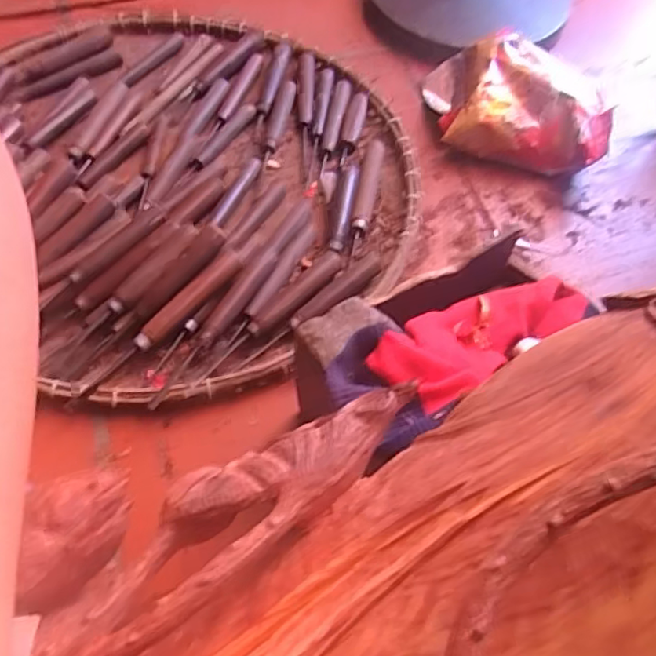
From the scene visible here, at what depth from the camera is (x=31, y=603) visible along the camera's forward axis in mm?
220

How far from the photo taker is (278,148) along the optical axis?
0.678 metres

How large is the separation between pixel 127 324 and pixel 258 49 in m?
0.407

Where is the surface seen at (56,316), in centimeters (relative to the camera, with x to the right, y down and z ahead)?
(-24.3, -1.0, 54.8)

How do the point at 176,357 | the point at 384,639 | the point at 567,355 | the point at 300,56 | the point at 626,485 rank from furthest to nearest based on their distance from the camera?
the point at 300,56
the point at 176,357
the point at 567,355
the point at 384,639
the point at 626,485

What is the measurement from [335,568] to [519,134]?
1.843ft

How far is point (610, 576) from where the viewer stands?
0.630 feet

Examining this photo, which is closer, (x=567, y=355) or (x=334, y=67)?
(x=567, y=355)

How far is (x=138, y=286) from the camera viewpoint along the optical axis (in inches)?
21.45

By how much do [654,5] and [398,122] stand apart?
18.33 inches

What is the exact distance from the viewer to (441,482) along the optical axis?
22.1 centimetres

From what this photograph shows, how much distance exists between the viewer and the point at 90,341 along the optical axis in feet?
1.758

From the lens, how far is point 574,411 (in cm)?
21.5

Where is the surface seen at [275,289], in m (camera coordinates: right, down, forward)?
(-0.049, -0.036, 0.568)

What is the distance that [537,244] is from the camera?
625 millimetres

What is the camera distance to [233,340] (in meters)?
0.540

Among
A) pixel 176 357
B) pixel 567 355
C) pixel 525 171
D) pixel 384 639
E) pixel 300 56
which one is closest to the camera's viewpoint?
pixel 384 639

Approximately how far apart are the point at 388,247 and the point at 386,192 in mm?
75

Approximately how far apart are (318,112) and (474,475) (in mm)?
573

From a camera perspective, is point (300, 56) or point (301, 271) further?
point (300, 56)

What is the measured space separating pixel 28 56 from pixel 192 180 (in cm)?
28.8

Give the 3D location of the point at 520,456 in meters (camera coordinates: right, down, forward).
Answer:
(0.067, 0.044, 0.212)

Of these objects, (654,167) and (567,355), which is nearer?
(567,355)
